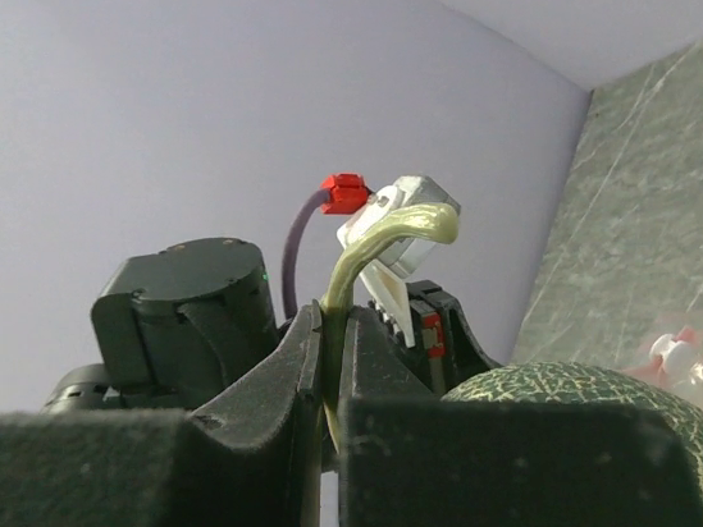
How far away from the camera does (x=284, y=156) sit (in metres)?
0.71

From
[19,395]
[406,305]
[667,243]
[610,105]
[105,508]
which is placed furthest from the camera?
[610,105]

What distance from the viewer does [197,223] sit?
679 millimetres

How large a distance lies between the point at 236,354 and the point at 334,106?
1.840ft

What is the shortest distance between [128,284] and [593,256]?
0.59 metres

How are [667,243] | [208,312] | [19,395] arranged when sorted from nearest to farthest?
1. [208,312]
2. [667,243]
3. [19,395]

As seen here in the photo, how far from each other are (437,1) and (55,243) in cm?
59.3

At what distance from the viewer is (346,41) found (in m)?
0.74

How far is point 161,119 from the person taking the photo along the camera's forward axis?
67.1 cm

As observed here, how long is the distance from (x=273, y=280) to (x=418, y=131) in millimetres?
285

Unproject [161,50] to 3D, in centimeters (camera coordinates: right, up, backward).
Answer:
(-23.1, 26.0, -67.5)

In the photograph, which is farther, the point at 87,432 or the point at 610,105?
the point at 610,105

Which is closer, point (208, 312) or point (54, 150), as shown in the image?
point (208, 312)

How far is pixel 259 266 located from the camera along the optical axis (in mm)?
229

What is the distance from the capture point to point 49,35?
64.5 cm

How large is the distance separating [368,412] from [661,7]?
752 millimetres

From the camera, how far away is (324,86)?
725mm

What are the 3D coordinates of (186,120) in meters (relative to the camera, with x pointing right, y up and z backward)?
(-0.201, 0.174, -0.678)

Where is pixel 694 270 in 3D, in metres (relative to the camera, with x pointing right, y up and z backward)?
(0.329, -0.007, -0.521)

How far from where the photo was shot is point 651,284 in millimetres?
568

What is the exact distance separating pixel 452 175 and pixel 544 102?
19.5 cm

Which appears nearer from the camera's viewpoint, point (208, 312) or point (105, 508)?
point (105, 508)

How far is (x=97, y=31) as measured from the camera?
2.156ft
